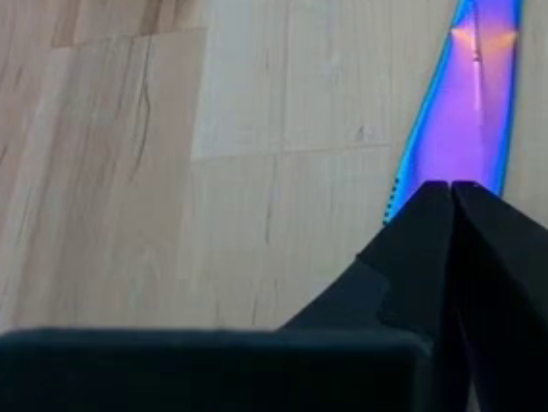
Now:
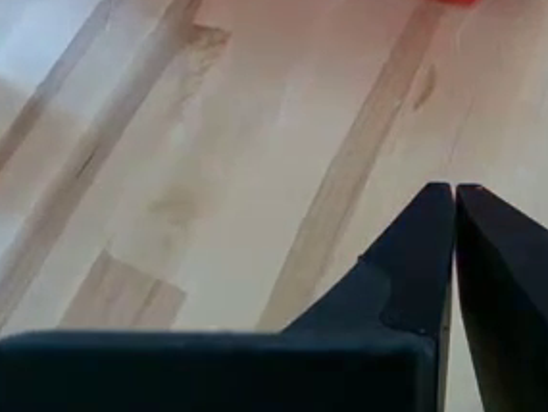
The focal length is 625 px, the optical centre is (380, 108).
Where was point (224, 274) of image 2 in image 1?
out of view
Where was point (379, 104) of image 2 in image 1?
out of view
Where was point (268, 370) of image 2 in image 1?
on the gripper
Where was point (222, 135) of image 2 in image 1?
out of view
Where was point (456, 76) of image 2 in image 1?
out of view
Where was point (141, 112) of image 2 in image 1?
out of view
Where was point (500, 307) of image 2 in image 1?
on the gripper
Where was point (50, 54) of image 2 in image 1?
out of view
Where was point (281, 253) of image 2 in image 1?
out of view
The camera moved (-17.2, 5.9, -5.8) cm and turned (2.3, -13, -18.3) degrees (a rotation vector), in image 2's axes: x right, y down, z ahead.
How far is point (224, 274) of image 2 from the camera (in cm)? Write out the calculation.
Same point in image 1: out of view, so can't triangulate
Estimated depth ≈ 20.7 cm
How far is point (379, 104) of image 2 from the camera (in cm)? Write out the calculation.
Same point in image 1: out of view, so can't triangulate
Estimated depth ≈ 22.3 cm
